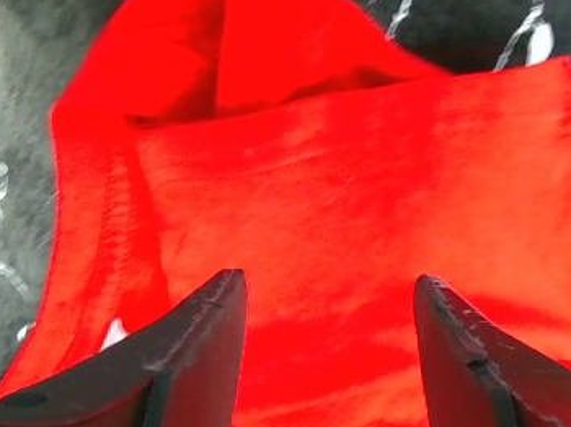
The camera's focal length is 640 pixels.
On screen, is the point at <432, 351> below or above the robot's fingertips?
Below
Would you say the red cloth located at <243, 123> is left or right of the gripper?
Left
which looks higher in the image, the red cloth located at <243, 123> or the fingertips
The red cloth located at <243, 123>
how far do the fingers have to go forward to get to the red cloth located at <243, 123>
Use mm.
72 mm
